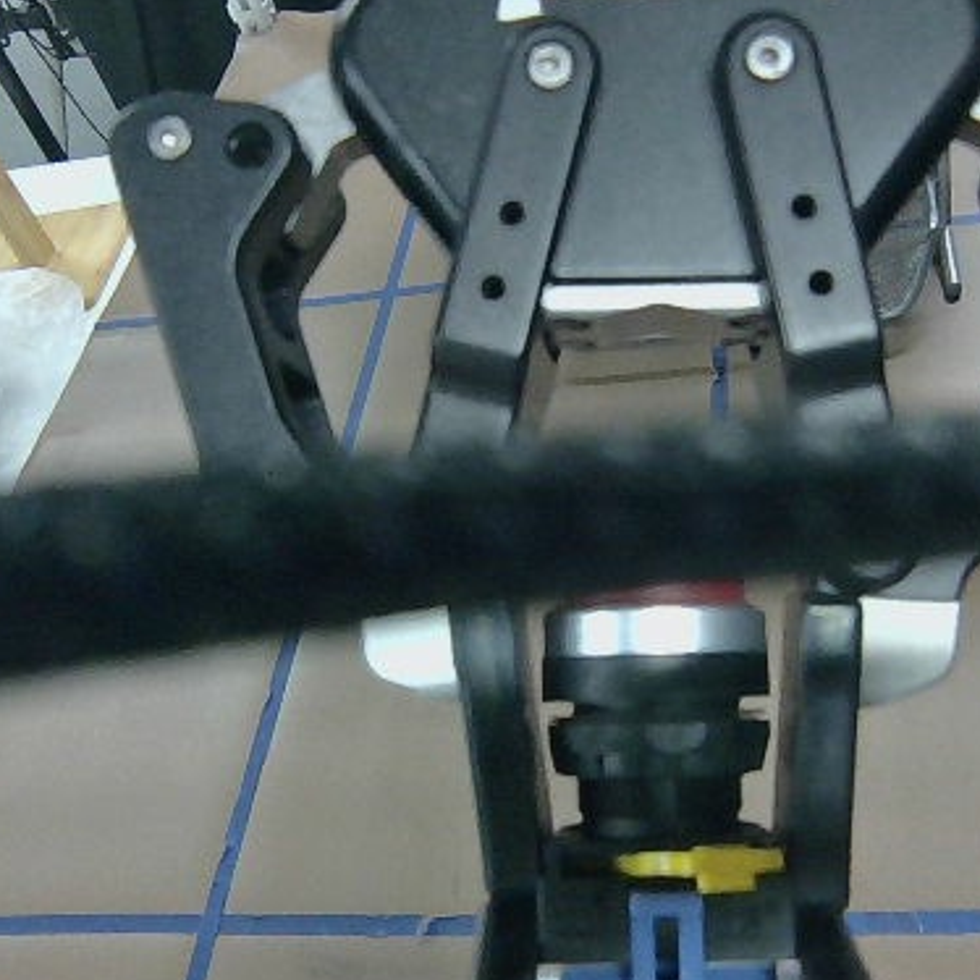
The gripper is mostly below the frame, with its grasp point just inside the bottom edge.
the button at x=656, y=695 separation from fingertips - 0.042 meters
